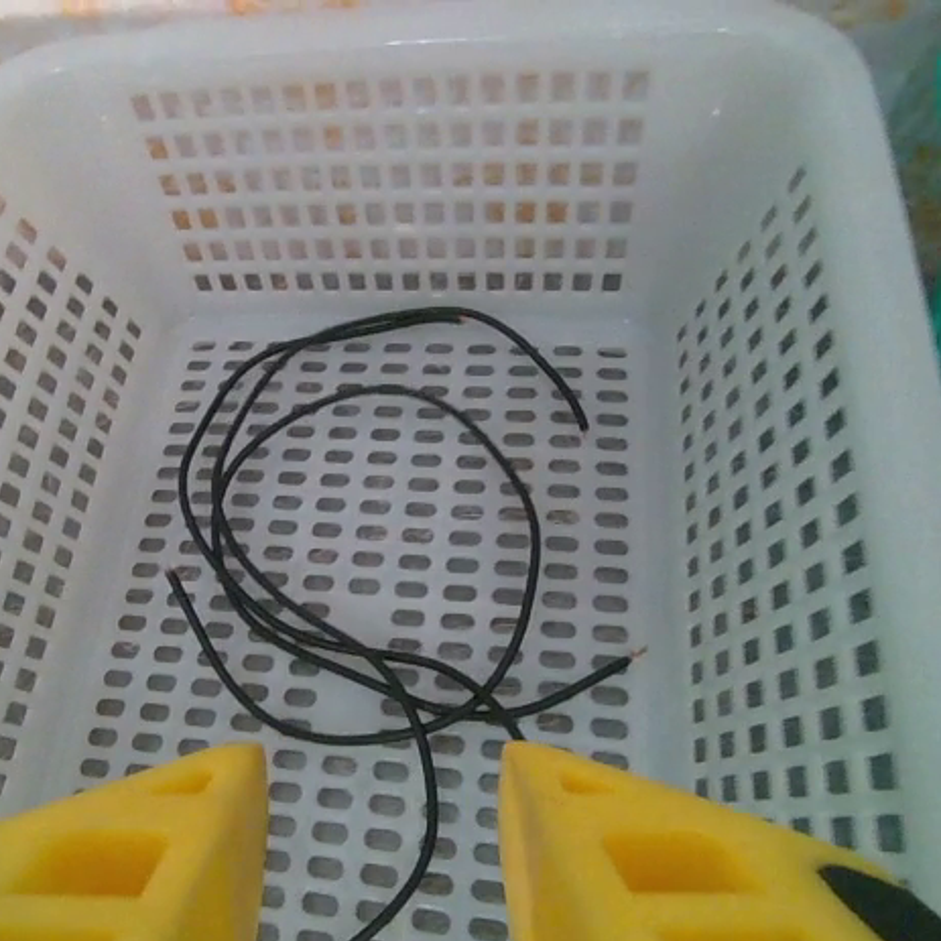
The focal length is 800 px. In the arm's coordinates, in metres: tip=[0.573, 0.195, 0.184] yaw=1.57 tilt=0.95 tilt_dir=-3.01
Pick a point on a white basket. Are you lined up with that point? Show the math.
White basket: pixel (653, 183)
Going straight down, the gripper lands at: (479, 849)
Error right in the picture ≈ 0.070 m
Error up in the picture ≈ 0.188 m
Picture right, in the arm's axes = (cos(yaw), sin(yaw)) = (cos(1.57), sin(1.57)) = (0.001, 1.000)
Picture up, in the arm's axes = (-sin(yaw), cos(yaw)) = (-1.000, 0.001)
Move = error right × picture right + error up × picture up = 0.070 × (0.001, 1.000) + 0.188 × (-1.000, 0.001) = (-0.188, 0.070) m
Target = tip + move = (0.573, 0.195) + (-0.188, 0.070) = (0.385, 0.265) m
Distance to move = √((-0.188)² + 0.070²) = 0.201 m
Lined up (within 0.02 m)? 0.201 ≥ 0.02, so no
